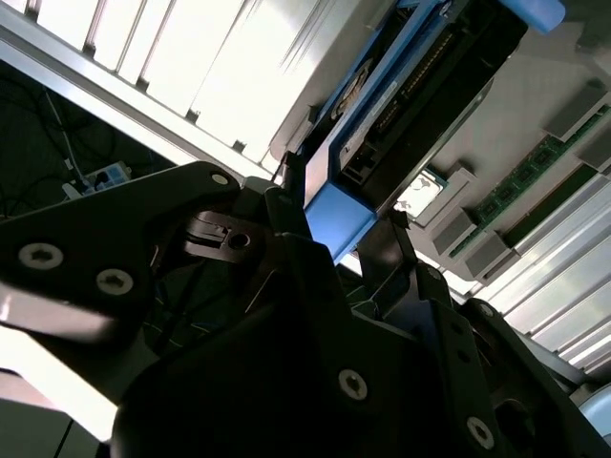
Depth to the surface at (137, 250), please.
around 7.2 centimeters
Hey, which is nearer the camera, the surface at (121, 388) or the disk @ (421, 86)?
the surface at (121, 388)
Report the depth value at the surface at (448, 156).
around 27.1 centimeters
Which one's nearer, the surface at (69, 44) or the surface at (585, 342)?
the surface at (69, 44)
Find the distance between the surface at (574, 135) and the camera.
around 23.7 centimeters
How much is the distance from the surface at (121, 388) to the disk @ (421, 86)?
around 10.9 centimeters
